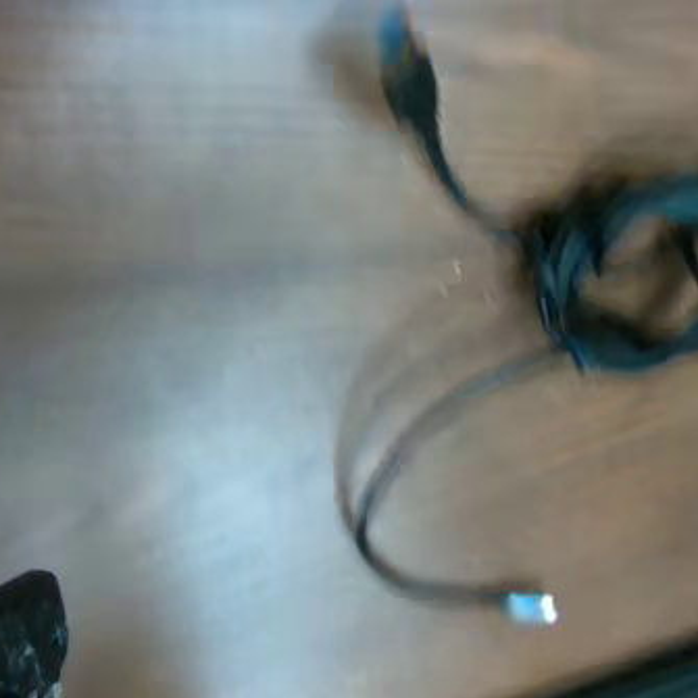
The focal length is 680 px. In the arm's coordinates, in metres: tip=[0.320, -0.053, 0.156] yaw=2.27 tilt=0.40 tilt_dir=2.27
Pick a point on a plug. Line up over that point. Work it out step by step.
Plug: at (405, 63)
Spot straight below the gripper: (214, 274)
Gap right in the picture ≈ 0.063 m
Gap up in the picture ≈ 0.067 m
Picture right, in the arm's axes = (cos(yaw), sin(yaw)) = (cos(2.27), sin(2.27)) = (-0.644, 0.765)
Picture up, in the arm's axes = (-sin(yaw), cos(yaw)) = (-0.765, -0.644)
Move = gap right * picture right + gap up * picture up = 0.063 * (-0.644, 0.765) + 0.067 * (-0.765, -0.644) = (-0.092, 0.005) m
New position = tip + move = (0.320, -0.053) + (-0.092, 0.005) = (0.228, -0.048) m
Distance to move = sqrt((-0.092)^2 + 0.005^2) = 0.092 m
Lined up before moving (within 0.02 m)? 0.092 >= 0.02, so no
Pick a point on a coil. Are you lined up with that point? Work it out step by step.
Coil: at (651, 271)
Spot straight below the gripper: (214, 274)
Gap right in the picture ≈ 0.193 m
Gap up in the picture ≈ -0.020 m
Picture right, in the arm's axes = (cos(yaw), sin(yaw)) = (cos(2.27), sin(2.27)) = (-0.644, 0.765)
Picture up, in the arm's axes = (-sin(yaw), cos(yaw)) = (-0.765, -0.644)
Move = gap right * picture right + gap up * picture up = 0.193 * (-0.644, 0.765) + (-0.020) * (-0.765, -0.644) = (-0.109, 0.161) m
New position = tip + move = (0.320, -0.053) + (-0.109, 0.161) = (0.211, 0.108) m
Distance to move = sqrt((-0.109)^2 + 0.161^2) = 0.194 m
Lined up (within 0.02 m)? 0.194 >= 0.02, so no
